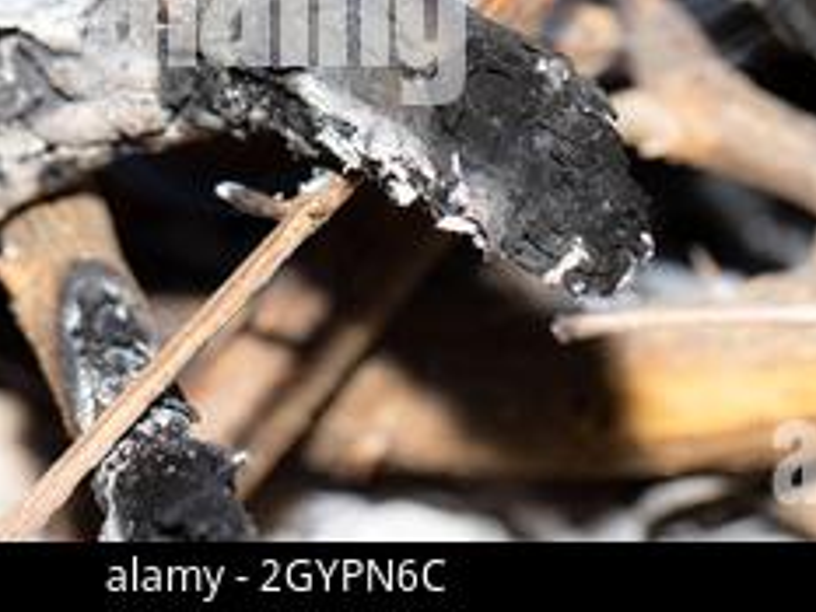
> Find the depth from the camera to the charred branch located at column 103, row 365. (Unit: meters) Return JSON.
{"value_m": 0.48}
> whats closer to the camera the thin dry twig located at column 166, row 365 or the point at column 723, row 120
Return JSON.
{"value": "thin dry twig located at column 166, row 365"}
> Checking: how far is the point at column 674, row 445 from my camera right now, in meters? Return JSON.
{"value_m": 0.54}
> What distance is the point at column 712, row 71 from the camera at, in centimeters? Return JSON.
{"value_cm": 55}
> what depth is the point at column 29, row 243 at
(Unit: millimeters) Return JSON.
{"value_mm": 509}
